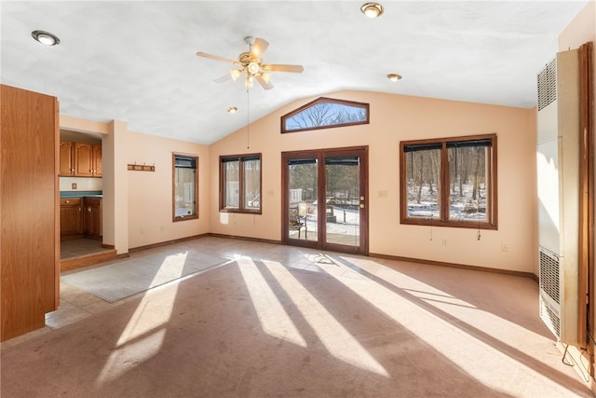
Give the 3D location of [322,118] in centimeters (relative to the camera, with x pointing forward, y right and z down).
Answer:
(590, 53, -172)

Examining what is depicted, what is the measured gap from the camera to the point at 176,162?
6.62 m

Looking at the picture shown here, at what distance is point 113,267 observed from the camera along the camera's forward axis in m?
4.53

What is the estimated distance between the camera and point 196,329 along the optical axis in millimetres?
2604

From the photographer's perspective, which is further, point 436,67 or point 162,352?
point 436,67

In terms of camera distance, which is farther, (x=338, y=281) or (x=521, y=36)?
(x=338, y=281)

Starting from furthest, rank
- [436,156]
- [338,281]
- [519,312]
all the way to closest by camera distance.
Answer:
[436,156], [338,281], [519,312]

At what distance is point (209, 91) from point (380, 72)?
2858 millimetres

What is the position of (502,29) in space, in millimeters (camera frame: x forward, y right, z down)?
(2365, 1762, -1461)

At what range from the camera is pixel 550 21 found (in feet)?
7.22

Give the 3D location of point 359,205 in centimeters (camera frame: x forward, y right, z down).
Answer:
(546, 123, 13)

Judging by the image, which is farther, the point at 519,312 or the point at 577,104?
the point at 519,312

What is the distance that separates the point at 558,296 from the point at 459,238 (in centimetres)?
260

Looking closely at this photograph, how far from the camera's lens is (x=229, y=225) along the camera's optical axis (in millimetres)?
7191

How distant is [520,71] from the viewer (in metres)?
3.06

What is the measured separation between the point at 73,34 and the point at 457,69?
14.2ft

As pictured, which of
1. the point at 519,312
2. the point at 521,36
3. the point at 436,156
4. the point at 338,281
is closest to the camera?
the point at 521,36

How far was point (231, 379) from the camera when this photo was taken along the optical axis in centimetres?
194

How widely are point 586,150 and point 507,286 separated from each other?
2.50 metres

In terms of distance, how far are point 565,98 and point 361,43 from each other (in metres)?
1.95

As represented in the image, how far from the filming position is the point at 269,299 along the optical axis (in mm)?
3324

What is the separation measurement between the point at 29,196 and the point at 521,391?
4.29m

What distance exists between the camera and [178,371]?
2018mm
